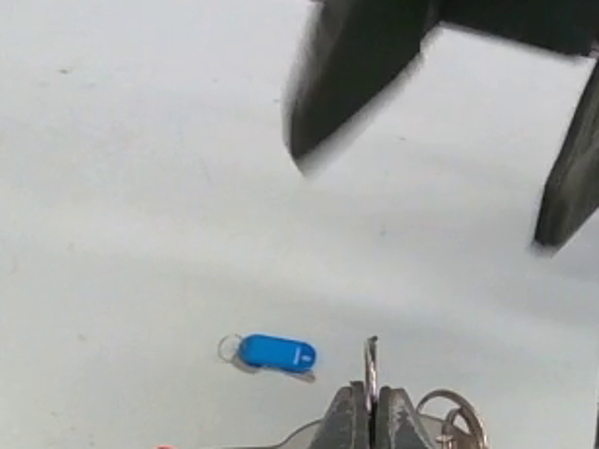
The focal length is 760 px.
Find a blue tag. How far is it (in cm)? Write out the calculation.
Position in the image: (288, 356)
Opposite edges: (240, 347), (313, 359)
Apparent size = √((313 − 240)² + (359 − 347)²) = 74 px
Real size ≈ 4.6 cm
Depth = focal length × real size ÷ apparent size = 760 × 4.6 ÷ 74 = 47.2 cm
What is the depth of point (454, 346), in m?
0.493
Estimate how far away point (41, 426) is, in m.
0.441
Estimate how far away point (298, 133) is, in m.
0.149
